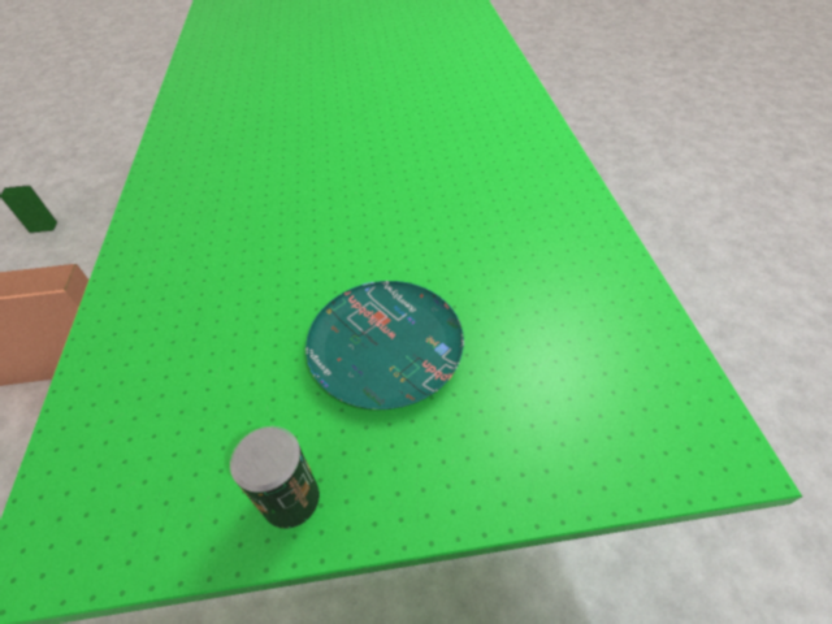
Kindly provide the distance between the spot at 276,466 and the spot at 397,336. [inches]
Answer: 11
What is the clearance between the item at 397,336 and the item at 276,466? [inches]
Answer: 4
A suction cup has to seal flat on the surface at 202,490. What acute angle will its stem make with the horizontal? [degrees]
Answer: 90
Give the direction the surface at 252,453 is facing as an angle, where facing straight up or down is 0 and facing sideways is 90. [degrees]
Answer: 0
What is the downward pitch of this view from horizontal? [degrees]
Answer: 51
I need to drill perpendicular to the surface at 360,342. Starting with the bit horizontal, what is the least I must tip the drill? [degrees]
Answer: 90
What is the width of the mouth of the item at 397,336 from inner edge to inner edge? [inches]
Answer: 8
